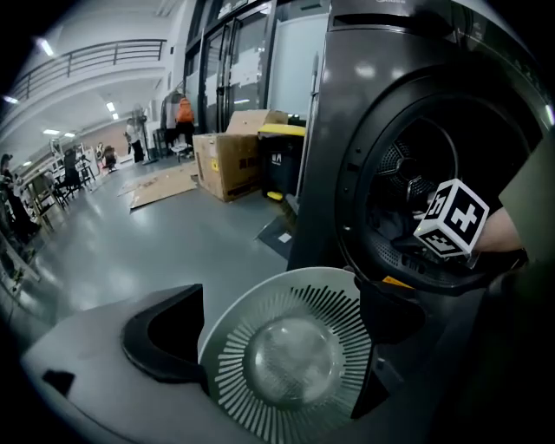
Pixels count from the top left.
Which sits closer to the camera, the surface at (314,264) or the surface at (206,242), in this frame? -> surface at (314,264)
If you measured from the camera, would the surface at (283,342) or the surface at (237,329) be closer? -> surface at (237,329)
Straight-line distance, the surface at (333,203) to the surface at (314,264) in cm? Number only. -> 18.5
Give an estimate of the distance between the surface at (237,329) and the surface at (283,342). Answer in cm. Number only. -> 23.4
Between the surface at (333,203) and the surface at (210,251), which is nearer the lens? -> surface at (333,203)
